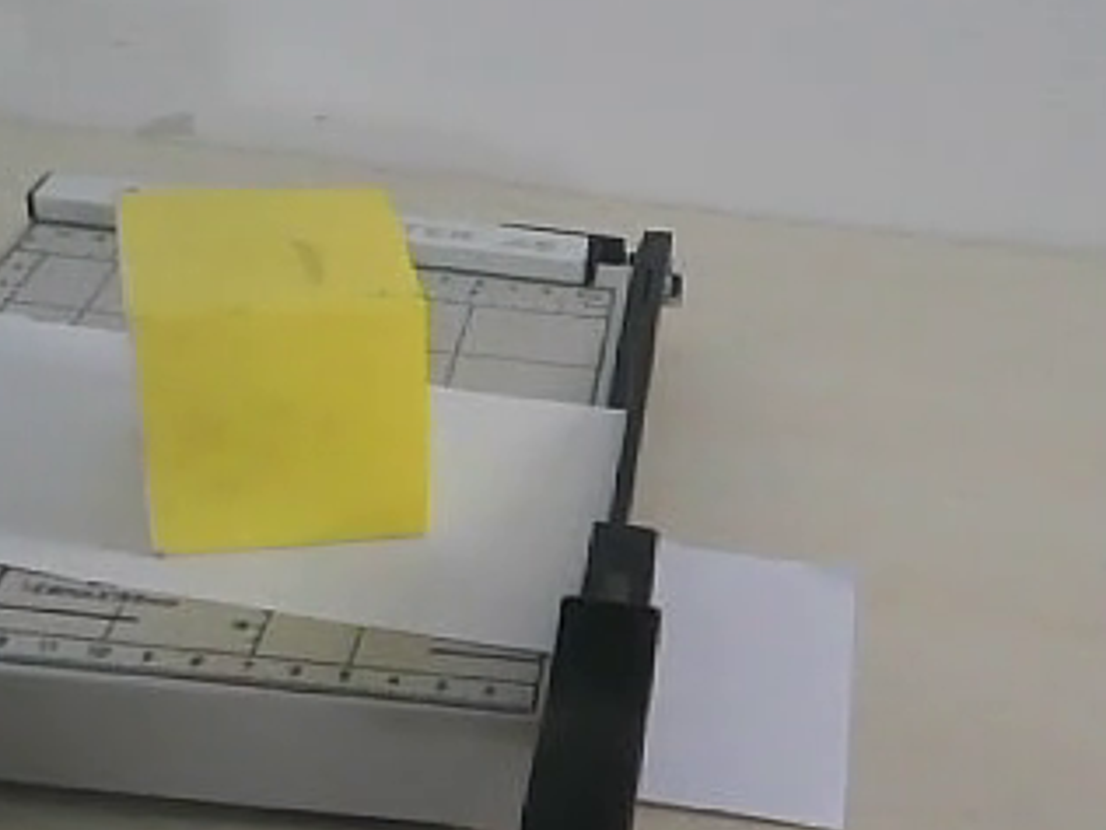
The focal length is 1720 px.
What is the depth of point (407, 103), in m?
0.617
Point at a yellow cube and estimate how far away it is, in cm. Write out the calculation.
Pixel: (274, 306)
Edges: (266, 192), (291, 545)
Apparent span = sqrt((291 - 266)^2 + (545 - 192)^2) = 354 px
Actual span ≈ 7.7 cm
Depth = focal length * actual span / apparent span = 1720 * 7.7 / 354 = 37.4 cm
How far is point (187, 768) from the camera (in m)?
0.348
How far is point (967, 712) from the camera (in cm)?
41.5
